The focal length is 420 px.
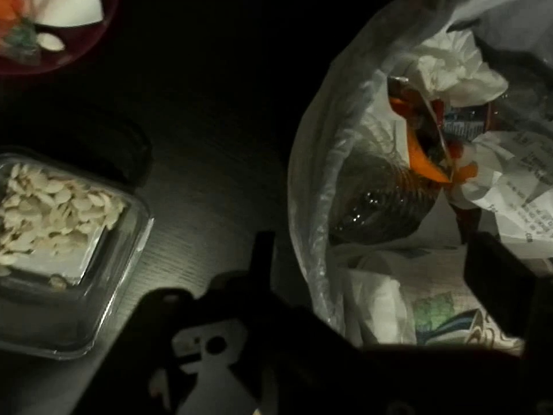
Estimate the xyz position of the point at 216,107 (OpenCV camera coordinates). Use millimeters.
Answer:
(-60, -101, 429)

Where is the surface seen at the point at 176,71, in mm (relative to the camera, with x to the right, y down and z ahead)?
(-95, -129, 407)

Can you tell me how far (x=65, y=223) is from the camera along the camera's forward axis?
1.310 feet

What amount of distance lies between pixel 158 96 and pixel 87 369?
0.323m

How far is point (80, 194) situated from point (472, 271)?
34.2 centimetres

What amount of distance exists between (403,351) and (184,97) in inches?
14.61

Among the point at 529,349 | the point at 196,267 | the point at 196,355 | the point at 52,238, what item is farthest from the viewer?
the point at 196,267

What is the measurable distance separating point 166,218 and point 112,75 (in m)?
0.150

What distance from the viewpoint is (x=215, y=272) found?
0.496 metres

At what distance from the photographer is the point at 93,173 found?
37.4cm

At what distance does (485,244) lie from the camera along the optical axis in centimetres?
14.6

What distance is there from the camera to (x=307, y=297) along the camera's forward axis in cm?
55.2

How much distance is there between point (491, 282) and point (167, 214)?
0.365 metres

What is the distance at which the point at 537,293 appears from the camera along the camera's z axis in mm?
113

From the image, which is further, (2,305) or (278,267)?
(278,267)

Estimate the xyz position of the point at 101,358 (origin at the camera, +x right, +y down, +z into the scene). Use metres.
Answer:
(-0.202, 0.175, 0.495)

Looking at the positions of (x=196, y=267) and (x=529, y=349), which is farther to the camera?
(x=196, y=267)

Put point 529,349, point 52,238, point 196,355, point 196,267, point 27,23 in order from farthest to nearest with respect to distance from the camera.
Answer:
1. point 196,267
2. point 52,238
3. point 27,23
4. point 196,355
5. point 529,349

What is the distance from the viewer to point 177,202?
45.1 centimetres

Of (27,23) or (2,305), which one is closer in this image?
(27,23)

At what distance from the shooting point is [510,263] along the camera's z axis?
0.131 metres

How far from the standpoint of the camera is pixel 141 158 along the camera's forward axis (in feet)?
1.393

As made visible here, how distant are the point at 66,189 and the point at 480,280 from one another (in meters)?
0.346
